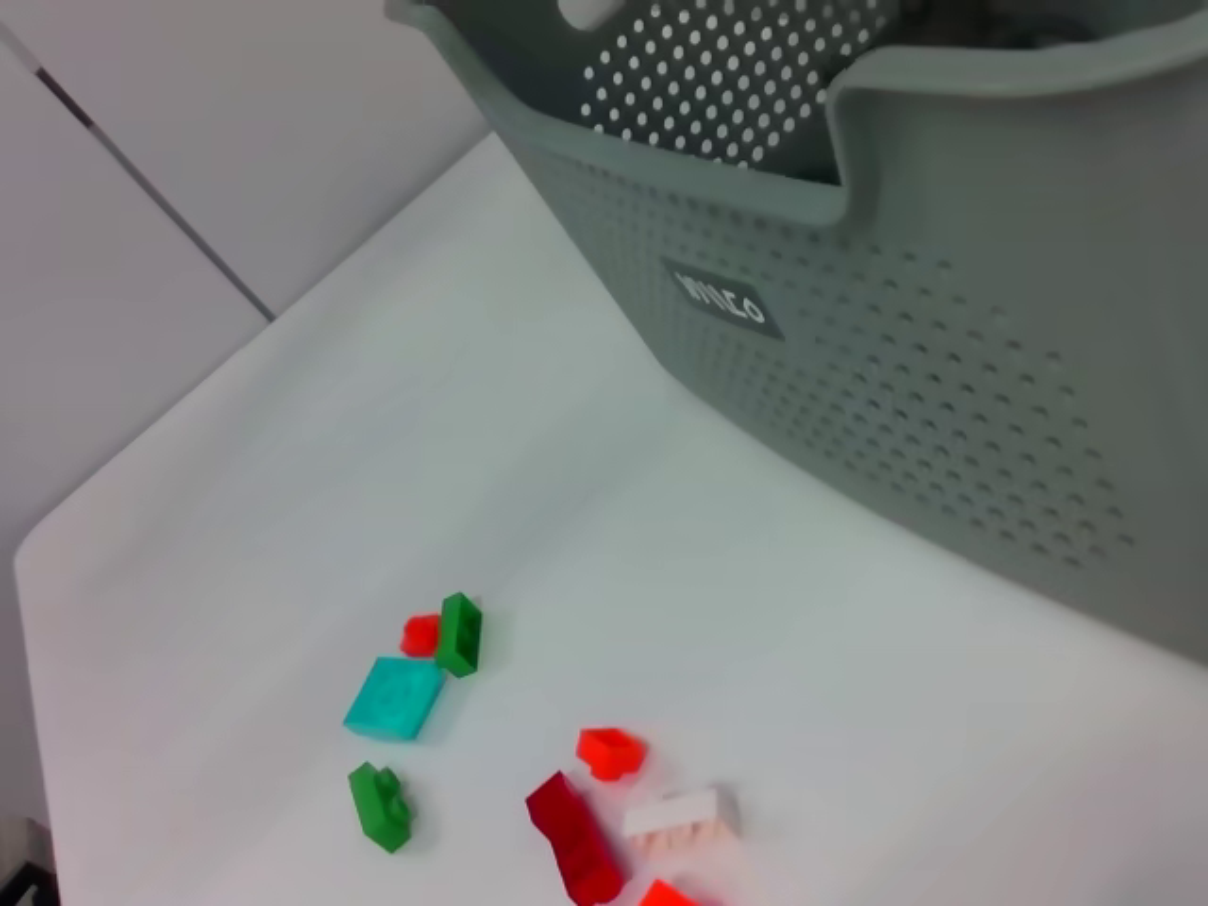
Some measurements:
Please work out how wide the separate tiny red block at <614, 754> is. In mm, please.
21 mm
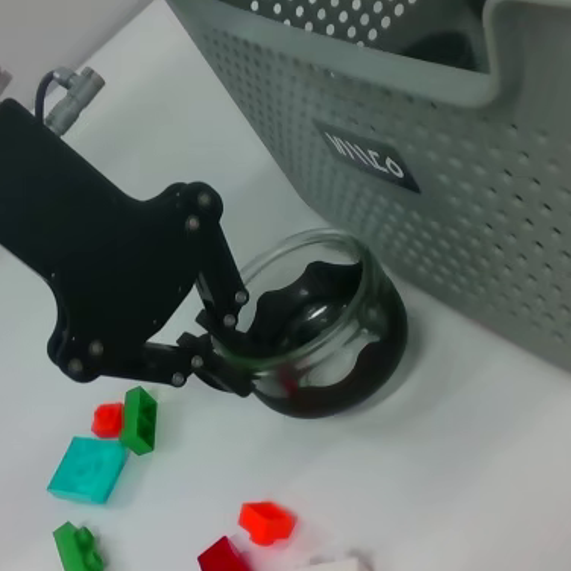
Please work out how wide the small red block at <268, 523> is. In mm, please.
21 mm
